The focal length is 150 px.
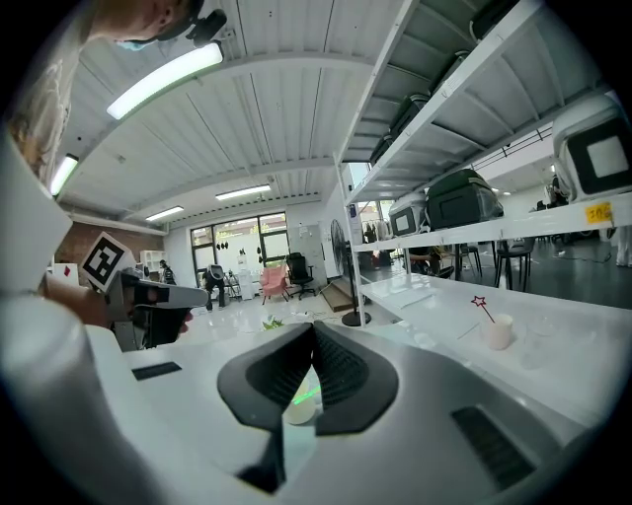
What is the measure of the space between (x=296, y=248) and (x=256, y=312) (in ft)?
6.399

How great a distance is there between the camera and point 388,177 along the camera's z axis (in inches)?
33.72

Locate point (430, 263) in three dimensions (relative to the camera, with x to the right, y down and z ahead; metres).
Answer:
(1.861, 0.220, 2.092)

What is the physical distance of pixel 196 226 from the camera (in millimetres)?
4127

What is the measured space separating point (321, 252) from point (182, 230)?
15.425 ft

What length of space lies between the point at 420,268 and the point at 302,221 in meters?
3.380

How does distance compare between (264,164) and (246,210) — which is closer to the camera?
(264,164)

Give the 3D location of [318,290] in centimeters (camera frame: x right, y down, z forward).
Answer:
(6.2, 106.3, 387.3)

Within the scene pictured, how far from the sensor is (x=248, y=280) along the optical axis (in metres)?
4.028

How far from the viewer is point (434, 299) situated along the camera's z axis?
721mm

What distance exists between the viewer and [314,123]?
70.45 inches

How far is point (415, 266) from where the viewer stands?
217.8cm

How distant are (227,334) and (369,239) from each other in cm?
435.5

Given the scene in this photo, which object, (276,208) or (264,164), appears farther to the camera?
(276,208)

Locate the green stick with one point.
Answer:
(303, 396)

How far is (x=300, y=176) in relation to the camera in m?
3.288

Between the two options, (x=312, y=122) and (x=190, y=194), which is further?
(x=190, y=194)

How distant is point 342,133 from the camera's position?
6.461 ft
